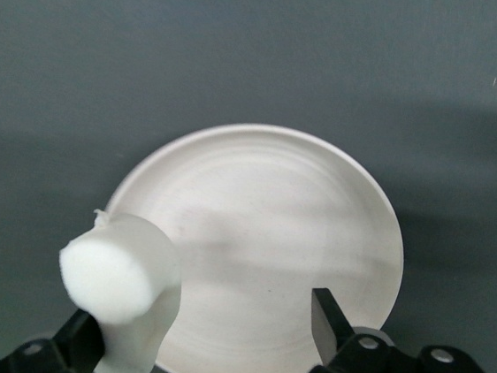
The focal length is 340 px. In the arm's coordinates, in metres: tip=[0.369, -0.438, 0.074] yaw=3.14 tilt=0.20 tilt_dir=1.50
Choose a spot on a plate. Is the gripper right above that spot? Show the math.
Plate: at (272, 216)
Spot straight below the gripper: (222, 237)
Gap right in the picture ~ 0.036 m
Gap up in the picture ~ 0.016 m
Picture right, in the arm's axes = (cos(yaw), sin(yaw)) = (cos(3.14), sin(3.14)) = (-1.000, 0.002)
Picture up, in the arm's axes = (-sin(yaw), cos(yaw)) = (-0.002, -1.000)
Move = gap right * picture right + gap up * picture up = 0.036 * (-1.000, 0.002) + 0.016 * (-0.002, -1.000) = (-0.036, -0.016) m
New position = tip + move = (0.369, -0.438) + (-0.036, -0.016) = (0.333, -0.454) m
Length of the move = sqrt((-0.036)**2 + (-0.016)**2) = 0.039 m
Lined up (within 0.02 m)? 0.039 >= 0.02, so no
